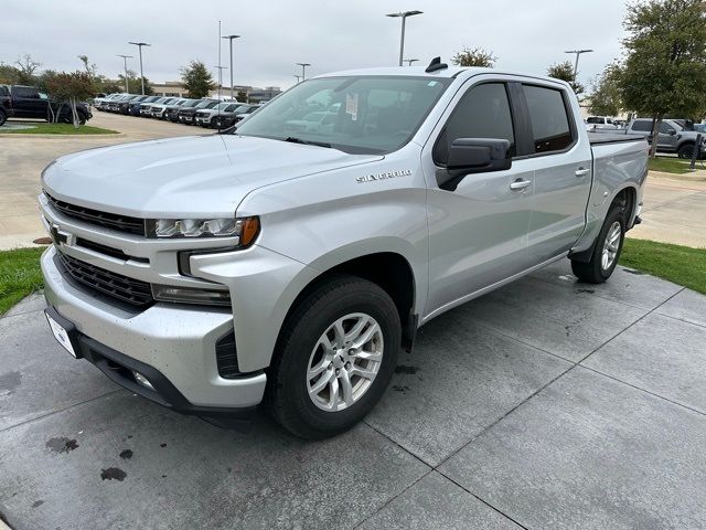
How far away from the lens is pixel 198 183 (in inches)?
88.4

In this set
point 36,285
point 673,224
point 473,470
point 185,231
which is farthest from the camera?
point 673,224

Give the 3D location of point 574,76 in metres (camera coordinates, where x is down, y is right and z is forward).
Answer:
(-12.29, 14.45, 35.44)

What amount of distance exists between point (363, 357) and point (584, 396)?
1541mm

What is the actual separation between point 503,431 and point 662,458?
0.80 metres

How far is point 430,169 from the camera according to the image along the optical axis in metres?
2.93

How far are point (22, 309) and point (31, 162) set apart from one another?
10.0 meters

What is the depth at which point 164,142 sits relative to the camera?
10.7ft

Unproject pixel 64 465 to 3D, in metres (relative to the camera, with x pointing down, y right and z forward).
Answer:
(0.95, -1.37, 2.58)

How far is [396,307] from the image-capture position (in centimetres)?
302

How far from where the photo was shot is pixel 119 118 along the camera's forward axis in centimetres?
3747

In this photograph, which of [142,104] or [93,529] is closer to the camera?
[93,529]

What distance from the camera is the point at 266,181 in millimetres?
2277

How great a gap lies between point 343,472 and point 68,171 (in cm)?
197

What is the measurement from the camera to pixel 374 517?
7.65 feet

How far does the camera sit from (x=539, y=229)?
4.01m

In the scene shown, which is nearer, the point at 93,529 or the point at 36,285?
the point at 93,529

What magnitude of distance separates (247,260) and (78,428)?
154cm

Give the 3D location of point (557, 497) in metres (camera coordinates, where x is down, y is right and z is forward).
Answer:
(1.07, 0.94, 2.49)

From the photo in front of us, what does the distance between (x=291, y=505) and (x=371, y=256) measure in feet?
4.02

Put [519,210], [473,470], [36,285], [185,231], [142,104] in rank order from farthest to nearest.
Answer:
[142,104] > [36,285] > [519,210] > [473,470] > [185,231]

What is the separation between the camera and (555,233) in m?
4.25

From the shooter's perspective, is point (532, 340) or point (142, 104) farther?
point (142, 104)
